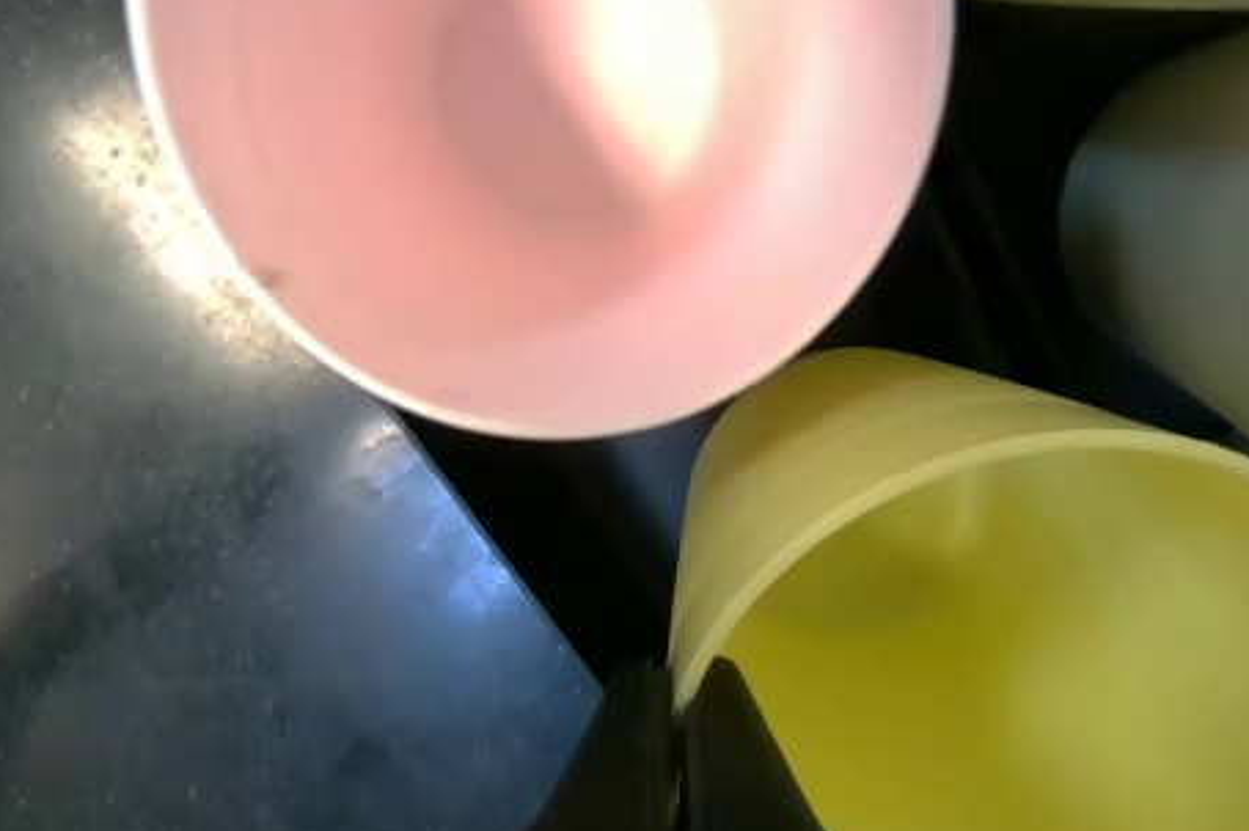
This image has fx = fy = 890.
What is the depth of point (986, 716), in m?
0.138
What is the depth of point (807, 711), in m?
0.146
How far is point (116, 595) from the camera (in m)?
0.189
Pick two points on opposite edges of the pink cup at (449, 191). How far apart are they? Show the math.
True size ≈ 6.7 cm
Opposite edges: (196, 191), (911, 191)
Apparent size = 911 − 196 = 715 px
